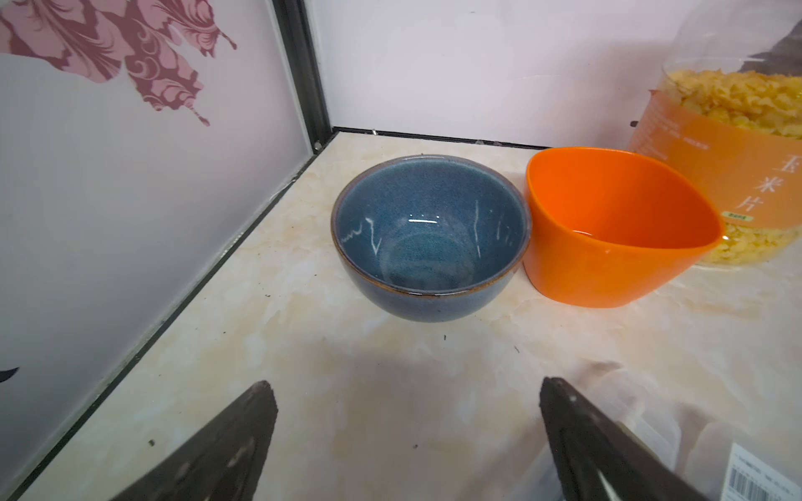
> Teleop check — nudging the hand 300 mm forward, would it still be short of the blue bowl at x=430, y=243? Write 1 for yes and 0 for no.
0
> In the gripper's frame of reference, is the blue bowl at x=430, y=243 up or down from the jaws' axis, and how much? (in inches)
1.0 in down
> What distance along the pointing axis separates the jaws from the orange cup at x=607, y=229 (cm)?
16.1 cm
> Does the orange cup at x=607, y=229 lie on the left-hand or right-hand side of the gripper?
right
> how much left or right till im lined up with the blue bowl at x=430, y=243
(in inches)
0.9 in to the right
